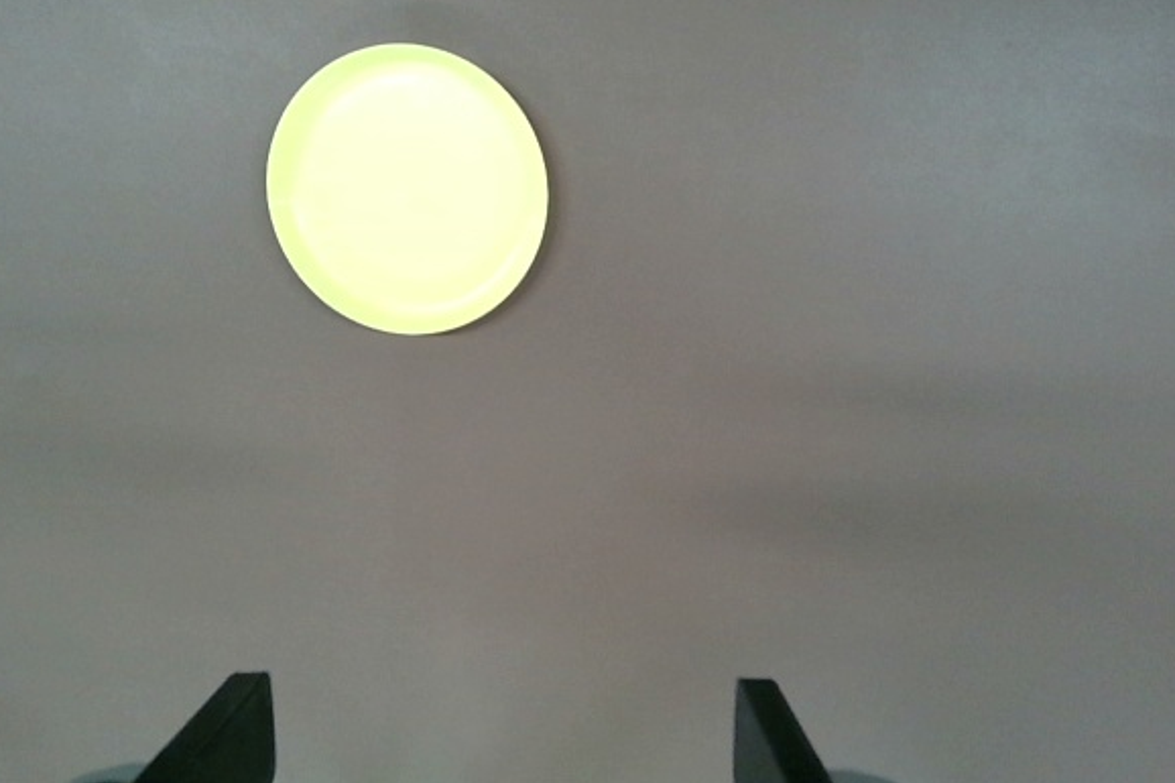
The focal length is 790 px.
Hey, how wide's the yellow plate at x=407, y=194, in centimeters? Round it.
18
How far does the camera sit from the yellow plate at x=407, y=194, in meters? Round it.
0.53
